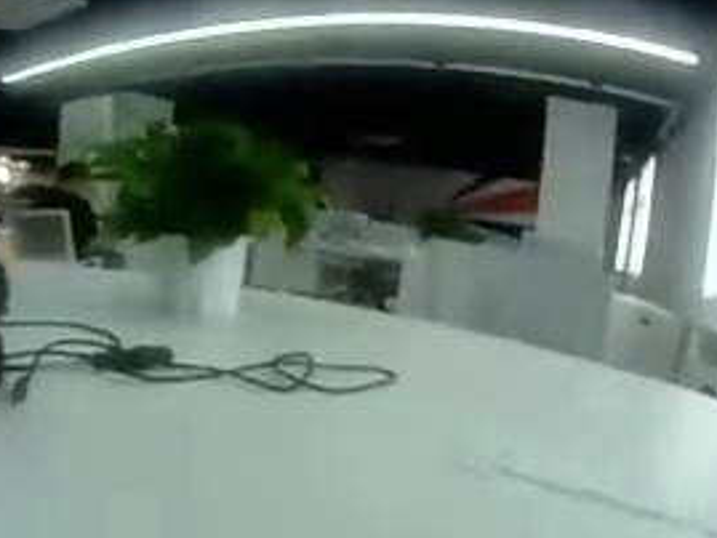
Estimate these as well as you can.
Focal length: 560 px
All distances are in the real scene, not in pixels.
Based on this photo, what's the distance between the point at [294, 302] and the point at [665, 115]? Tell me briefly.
~4923 millimetres
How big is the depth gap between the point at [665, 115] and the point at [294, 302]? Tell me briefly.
About 3540 millimetres.
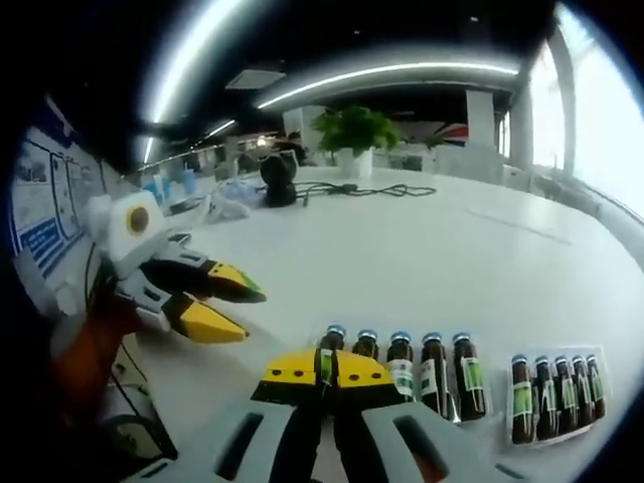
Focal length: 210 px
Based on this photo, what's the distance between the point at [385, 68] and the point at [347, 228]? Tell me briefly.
~4432 millimetres
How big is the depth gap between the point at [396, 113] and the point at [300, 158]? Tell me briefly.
About 824 millimetres.
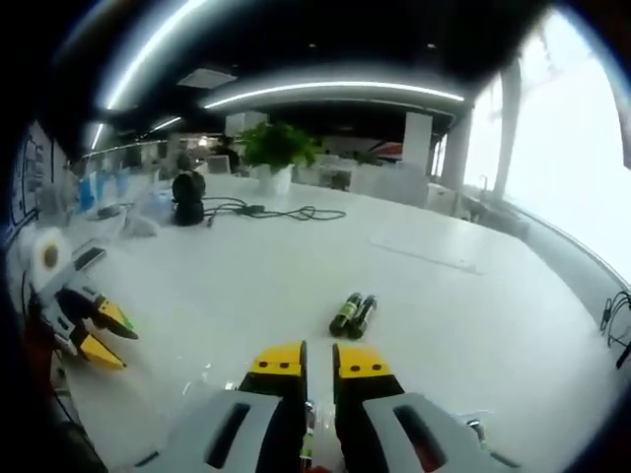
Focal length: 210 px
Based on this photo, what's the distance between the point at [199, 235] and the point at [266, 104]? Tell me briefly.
~5613 millimetres
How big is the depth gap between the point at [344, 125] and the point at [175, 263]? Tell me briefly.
About 4242 millimetres.
